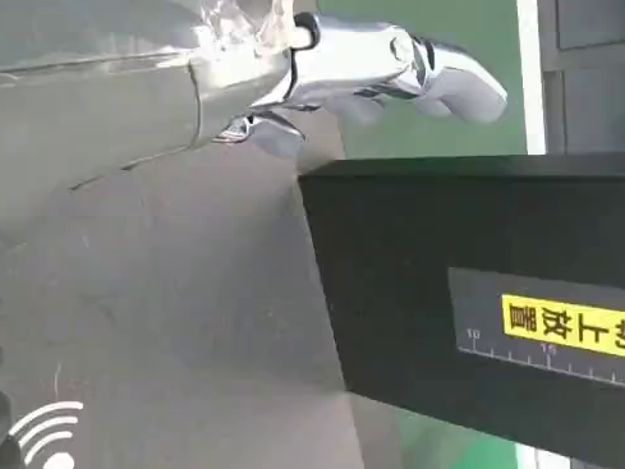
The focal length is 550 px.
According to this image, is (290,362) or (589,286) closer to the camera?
(589,286)

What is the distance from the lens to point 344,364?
0.354 m

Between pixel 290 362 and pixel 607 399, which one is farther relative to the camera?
pixel 290 362

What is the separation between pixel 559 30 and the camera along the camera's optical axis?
7.061ft

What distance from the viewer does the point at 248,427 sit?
0.302 metres

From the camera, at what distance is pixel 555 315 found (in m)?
0.235

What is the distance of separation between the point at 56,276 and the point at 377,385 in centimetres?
19.5

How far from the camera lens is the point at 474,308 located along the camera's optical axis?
0.869ft

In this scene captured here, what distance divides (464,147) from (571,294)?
0.310 m

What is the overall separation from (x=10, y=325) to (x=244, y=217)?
4.66 inches

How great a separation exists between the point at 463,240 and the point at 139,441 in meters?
0.176

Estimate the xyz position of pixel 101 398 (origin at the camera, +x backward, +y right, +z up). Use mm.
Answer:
(-240, -89, -70)

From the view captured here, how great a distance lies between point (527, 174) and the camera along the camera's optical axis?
0.226m

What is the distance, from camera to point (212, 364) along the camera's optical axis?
0.282 m

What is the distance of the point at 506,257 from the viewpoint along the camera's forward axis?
0.797 feet

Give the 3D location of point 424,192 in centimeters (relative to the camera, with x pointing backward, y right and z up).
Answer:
(-26.2, 5.5, 2.0)

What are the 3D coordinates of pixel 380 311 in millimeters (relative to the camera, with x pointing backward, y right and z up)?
(-312, 40, -44)

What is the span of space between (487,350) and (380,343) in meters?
0.072

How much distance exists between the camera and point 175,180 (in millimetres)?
262

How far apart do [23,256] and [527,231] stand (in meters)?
0.202
